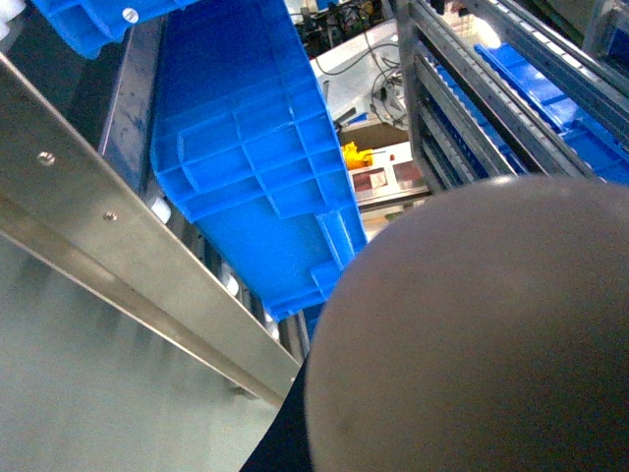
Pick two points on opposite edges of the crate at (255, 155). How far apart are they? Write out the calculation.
True size ~ 15.5 cm
Edge pixels: (164, 189), (333, 127)
Apparent size = sqrt((333 - 164)**2 + (189 - 127)**2) = 180 px
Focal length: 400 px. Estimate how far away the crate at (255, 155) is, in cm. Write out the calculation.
Distance from the camera = focal length * true size / apparent size = 400 * 15.5 / 180 = 34.4 cm
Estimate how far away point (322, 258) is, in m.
0.46
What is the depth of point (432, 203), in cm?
10.1
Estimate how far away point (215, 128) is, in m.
0.35
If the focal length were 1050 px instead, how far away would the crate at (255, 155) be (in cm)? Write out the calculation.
Distance from the camera = focal length * true size / apparent size = 1050 * 15.5 / 180 = 90.4 cm
